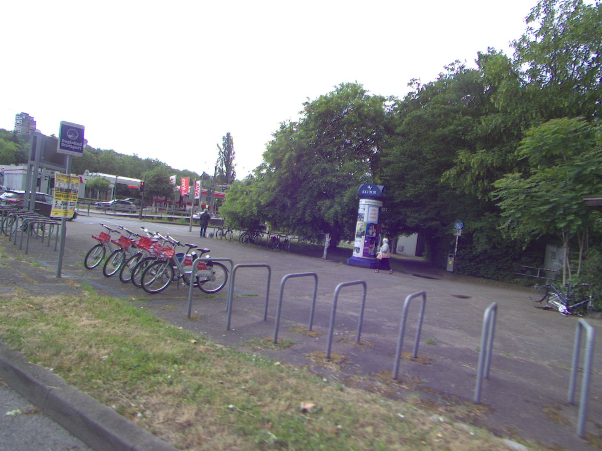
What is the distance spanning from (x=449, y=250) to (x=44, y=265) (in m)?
19.1

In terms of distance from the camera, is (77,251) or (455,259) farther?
(455,259)

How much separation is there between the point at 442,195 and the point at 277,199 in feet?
30.0

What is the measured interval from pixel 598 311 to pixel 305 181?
1549 cm

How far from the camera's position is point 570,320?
338 inches

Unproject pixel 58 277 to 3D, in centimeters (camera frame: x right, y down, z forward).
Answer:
(-490, 102, 754)

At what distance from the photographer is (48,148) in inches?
625

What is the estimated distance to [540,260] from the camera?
59.5 ft

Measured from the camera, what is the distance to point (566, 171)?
948 centimetres

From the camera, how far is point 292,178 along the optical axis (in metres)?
22.2

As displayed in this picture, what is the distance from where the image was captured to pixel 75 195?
25.5 ft

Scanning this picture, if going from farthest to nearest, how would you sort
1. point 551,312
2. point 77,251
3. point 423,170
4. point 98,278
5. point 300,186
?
1. point 423,170
2. point 300,186
3. point 77,251
4. point 551,312
5. point 98,278

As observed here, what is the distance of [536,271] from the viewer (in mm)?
18745

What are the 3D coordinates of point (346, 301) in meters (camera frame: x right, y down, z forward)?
(0.99, 1.60, 8.00)

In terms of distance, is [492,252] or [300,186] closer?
[492,252]

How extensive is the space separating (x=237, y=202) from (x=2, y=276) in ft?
48.0

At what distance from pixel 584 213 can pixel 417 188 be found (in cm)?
1127

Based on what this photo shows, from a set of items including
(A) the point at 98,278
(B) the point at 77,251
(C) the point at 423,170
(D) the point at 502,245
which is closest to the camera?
(A) the point at 98,278

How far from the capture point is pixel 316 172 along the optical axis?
21705mm

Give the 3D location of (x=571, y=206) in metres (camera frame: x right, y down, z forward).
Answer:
(6.96, -0.46, 9.47)

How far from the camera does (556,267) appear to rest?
18261 mm

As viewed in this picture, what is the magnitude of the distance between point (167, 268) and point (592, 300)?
33.2 ft

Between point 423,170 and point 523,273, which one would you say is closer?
point 523,273
